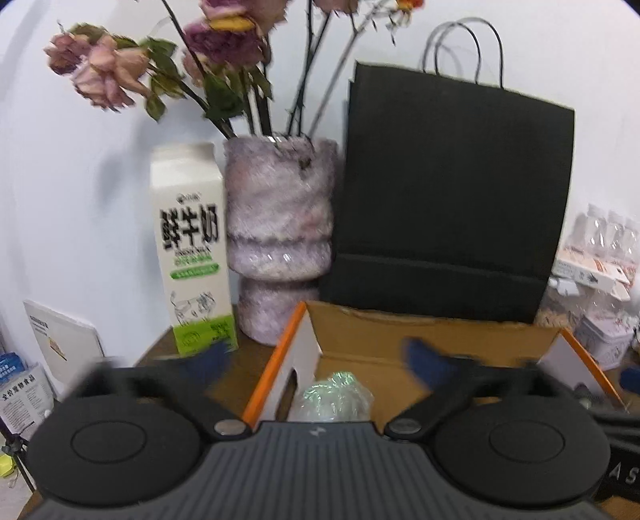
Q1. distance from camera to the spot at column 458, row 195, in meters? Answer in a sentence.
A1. Looking through the camera, the spot at column 458, row 195 is about 0.271 m away.

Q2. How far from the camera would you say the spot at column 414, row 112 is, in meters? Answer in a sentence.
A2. The picture puts the spot at column 414, row 112 at a depth of 0.254 m.

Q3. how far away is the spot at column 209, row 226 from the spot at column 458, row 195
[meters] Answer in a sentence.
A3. The real-world distance between the spot at column 458, row 195 and the spot at column 209, row 226 is approximately 0.252 m.

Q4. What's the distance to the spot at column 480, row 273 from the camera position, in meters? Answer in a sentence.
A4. From the viewpoint of this photo, the spot at column 480, row 273 is 0.290 m away.

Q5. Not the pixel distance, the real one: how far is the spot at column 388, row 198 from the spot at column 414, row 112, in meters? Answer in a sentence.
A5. In the real scene, the spot at column 388, row 198 and the spot at column 414, row 112 are separated by 0.092 m, point to point.

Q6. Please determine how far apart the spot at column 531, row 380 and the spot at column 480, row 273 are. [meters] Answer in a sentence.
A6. The spot at column 531, row 380 and the spot at column 480, row 273 sit about 0.242 m from each other.

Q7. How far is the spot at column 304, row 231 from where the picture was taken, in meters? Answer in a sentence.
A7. Measured from the camera, the spot at column 304, row 231 is 0.298 m away.

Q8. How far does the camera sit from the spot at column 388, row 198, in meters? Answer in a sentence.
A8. Measured from the camera, the spot at column 388, row 198 is 0.285 m away.

